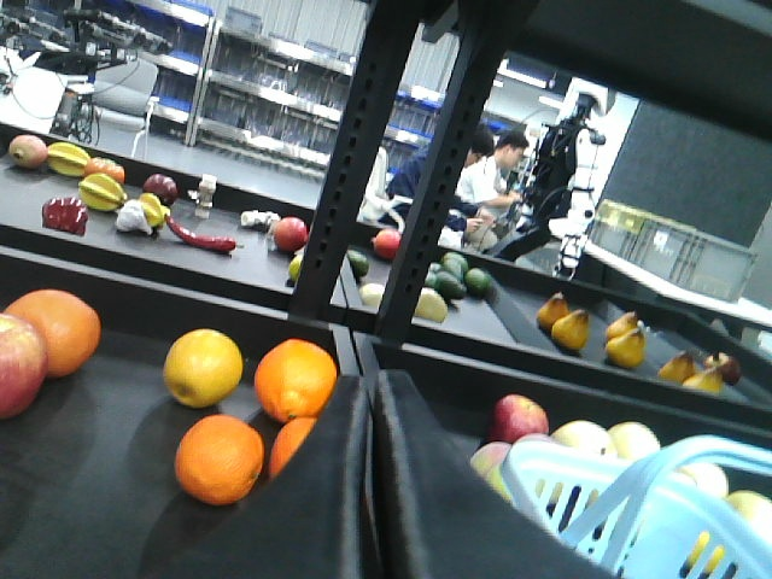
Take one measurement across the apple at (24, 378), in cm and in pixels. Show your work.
Actual size ≈ 8.1 cm
Opposite edges: (24, 321), (24, 410)
Size in the image = 410 − 321 = 89 px
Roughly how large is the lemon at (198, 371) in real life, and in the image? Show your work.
Actual size ≈ 8.4 cm
Opposite edges: (174, 396), (231, 339)
Size in the image = √((231 − 174)² + (396 − 339)²) = 81 px
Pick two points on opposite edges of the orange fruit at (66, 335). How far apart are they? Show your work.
Actual size ≈ 8.9 cm
Opposite edges: (37, 290), (84, 362)
Size in the image = √((84 − 37)² + (362 − 290)²) = 86 px
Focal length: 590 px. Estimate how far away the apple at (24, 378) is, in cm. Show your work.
Distance from the camera = focal length × actual size ÷ size in the image = 590 × 8.1 ÷ 89 = 53.7 cm
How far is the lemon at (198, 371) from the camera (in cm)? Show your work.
Distance from the camera = focal length × actual size ÷ size in the image = 590 × 8.4 ÷ 81 = 61.2 cm
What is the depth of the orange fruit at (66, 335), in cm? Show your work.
Distance from the camera = focal length × actual size ÷ size in the image = 590 × 8.9 ÷ 86 = 61.1 cm
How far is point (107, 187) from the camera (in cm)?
123.4
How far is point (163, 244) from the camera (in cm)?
115.5
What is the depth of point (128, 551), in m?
0.451
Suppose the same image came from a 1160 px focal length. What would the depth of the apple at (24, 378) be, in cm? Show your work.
Distance from the camera = focal length × actual size ÷ size in the image = 1160 × 8.1 ÷ 89 = 105.6 cm
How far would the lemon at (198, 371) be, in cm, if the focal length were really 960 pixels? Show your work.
Distance from the camera = focal length × actual size ÷ size in the image = 960 × 8.4 ÷ 81 = 99.6 cm
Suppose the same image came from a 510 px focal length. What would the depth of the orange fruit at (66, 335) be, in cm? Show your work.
Distance from the camera = focal length × actual size ÷ size in the image = 510 × 8.9 ÷ 86 = 52.8 cm
